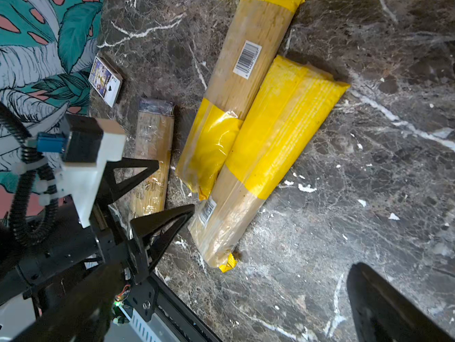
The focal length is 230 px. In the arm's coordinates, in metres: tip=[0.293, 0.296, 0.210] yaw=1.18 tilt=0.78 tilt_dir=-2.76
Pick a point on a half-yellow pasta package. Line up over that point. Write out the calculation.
Half-yellow pasta package: pixel (300, 93)
Spot straight below the gripper: (332, 202)
Offset right in the image ~ -0.023 m
Offset up in the image ~ 0.109 m
Image right, in the arm's axes = (cos(yaw), sin(yaw)) = (cos(1.18), sin(1.18)) = (0.381, 0.925)
Image up, in the arm's axes = (-sin(yaw), cos(yaw)) = (-0.925, 0.381)
Move = offset right * image right + offset up * image up = -0.023 * (0.381, 0.925) + 0.109 * (-0.925, 0.381) = (-0.110, 0.020) m
New position = tip + move = (0.293, 0.296) + (-0.110, 0.020) = (0.183, 0.316) m
Distance to move = sqrt((-0.110)**2 + 0.020**2) = 0.112 m
Lined up before the move (within 0.02 m)? 0.112 >= 0.02, so no
